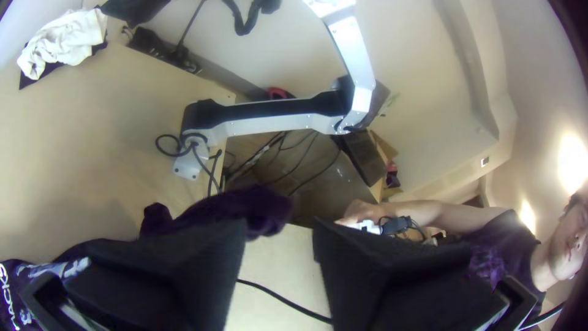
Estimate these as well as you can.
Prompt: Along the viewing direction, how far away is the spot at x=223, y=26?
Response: Around 37.6 in

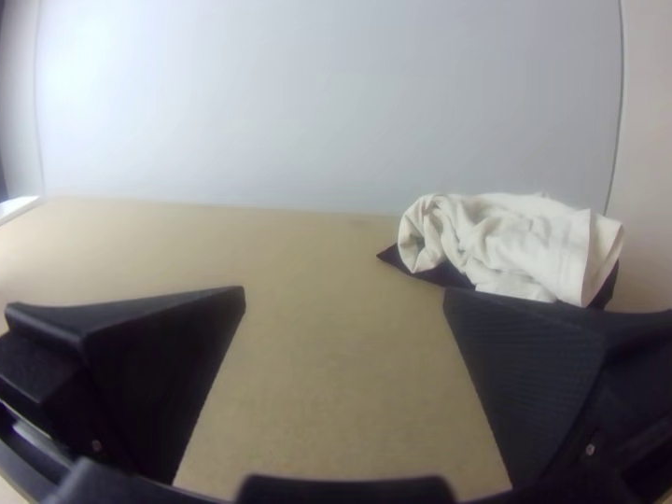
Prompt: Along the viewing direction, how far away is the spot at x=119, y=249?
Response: Around 16.7 in

